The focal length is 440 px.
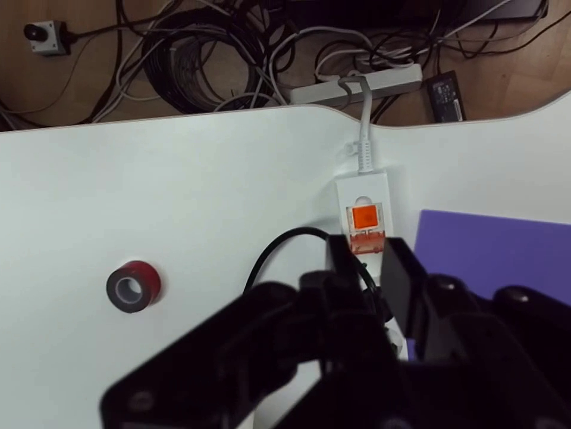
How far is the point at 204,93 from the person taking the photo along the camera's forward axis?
114.5 cm

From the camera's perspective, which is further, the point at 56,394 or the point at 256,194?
the point at 56,394

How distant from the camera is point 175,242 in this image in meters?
0.470

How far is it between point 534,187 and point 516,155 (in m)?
0.036

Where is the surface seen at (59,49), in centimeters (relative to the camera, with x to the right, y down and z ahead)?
(-56.8, -41.5, 110.7)

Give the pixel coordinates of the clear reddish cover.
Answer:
[367, 243]

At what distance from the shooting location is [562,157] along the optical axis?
397 mm

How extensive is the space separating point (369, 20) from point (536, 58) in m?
0.415

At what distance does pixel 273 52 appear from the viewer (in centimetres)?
108.2

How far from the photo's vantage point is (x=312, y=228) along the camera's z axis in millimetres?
439

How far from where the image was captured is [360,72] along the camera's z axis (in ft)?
3.500

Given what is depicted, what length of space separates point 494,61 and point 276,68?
535 millimetres

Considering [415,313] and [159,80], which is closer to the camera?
[415,313]

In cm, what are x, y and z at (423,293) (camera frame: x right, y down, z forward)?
(4.1, 2.3, 12.7)

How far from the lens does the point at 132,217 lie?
469 mm

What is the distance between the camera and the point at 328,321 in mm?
103

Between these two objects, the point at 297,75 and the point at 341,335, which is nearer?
the point at 341,335

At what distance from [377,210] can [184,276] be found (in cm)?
22.3
